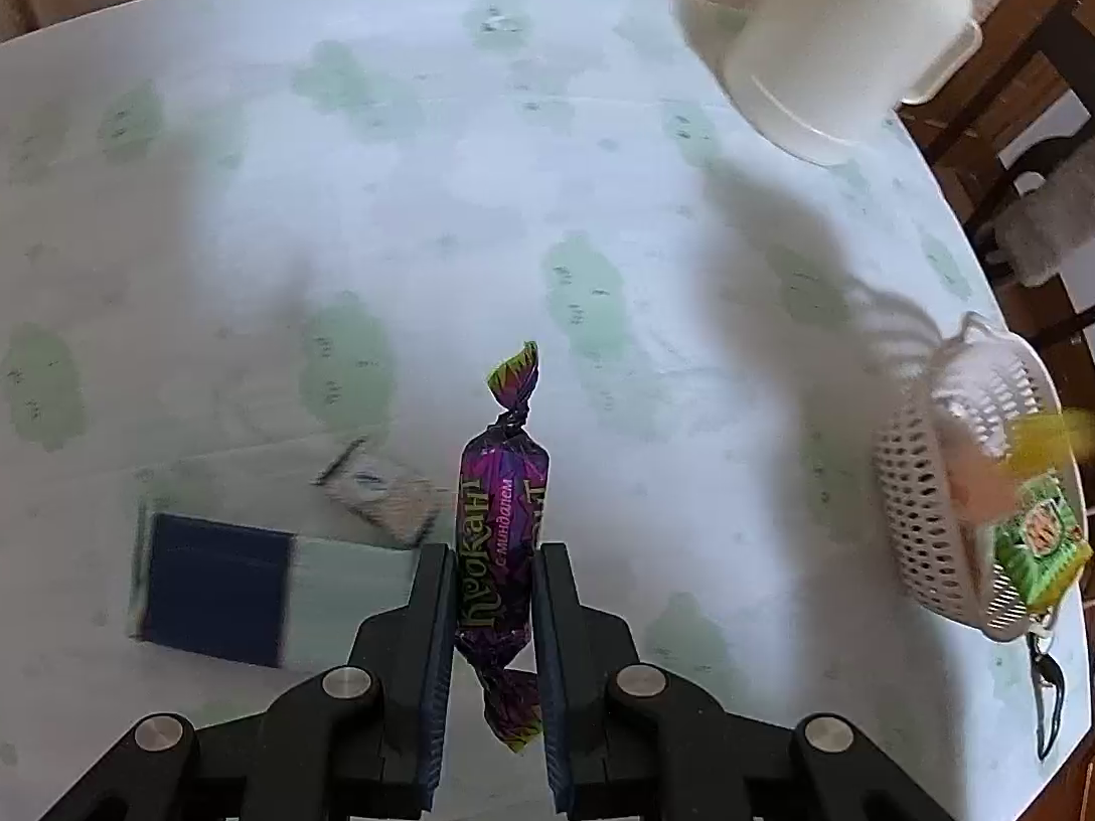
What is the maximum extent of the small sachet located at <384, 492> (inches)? I make the small sachet located at <384, 492> about 1.9 in.
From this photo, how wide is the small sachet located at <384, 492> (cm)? 2.7 cm or so.
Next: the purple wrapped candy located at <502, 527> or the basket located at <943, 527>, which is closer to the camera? The purple wrapped candy, by the look of it.
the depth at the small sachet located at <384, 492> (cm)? It's 24.1 cm away.
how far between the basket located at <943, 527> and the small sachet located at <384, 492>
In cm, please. ~26.0 cm
